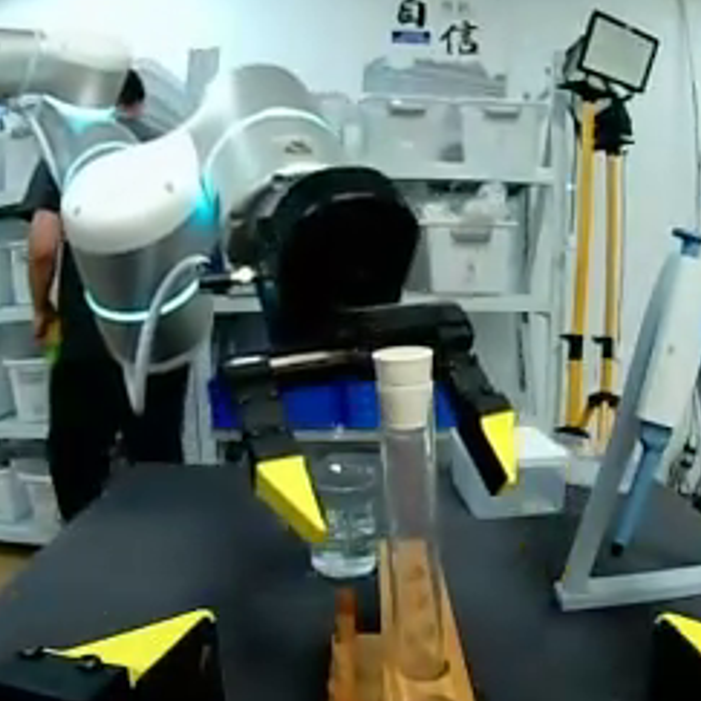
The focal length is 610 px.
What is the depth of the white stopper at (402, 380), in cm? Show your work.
True size ≈ 2.8 cm
Edges: (402, 347), (402, 428)
Size in pixels = 428 − 347 = 81 px
Depth = focal length × true size / size in pixels = 610 × 2.8 / 81 = 21.1 cm
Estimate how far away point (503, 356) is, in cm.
246.6
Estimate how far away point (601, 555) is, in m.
0.537
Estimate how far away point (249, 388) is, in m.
0.274
